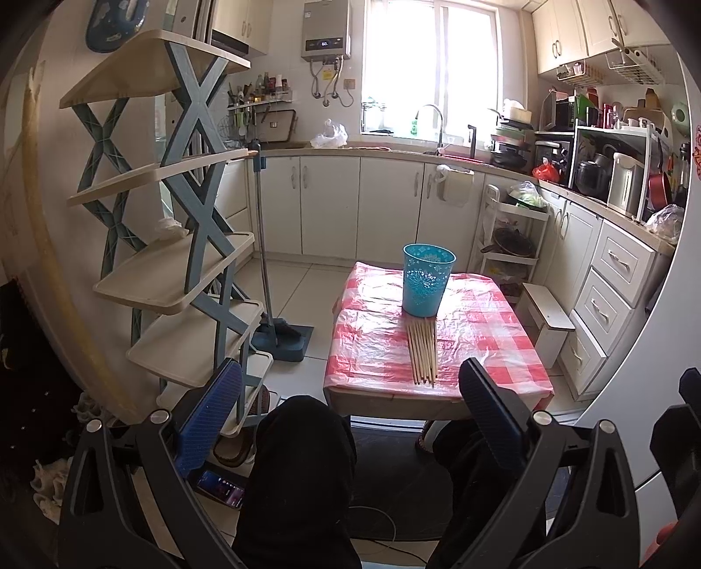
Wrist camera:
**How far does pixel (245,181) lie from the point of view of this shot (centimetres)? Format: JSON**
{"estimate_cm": 159.2}

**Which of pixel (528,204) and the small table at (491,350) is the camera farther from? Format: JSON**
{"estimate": "pixel (528,204)"}

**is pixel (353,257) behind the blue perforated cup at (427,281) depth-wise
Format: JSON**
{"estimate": true}

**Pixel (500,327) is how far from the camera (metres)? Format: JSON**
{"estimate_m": 0.644}

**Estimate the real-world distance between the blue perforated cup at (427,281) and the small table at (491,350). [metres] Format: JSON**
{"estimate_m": 0.232}

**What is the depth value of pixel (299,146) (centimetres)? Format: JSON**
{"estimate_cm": 180.2}

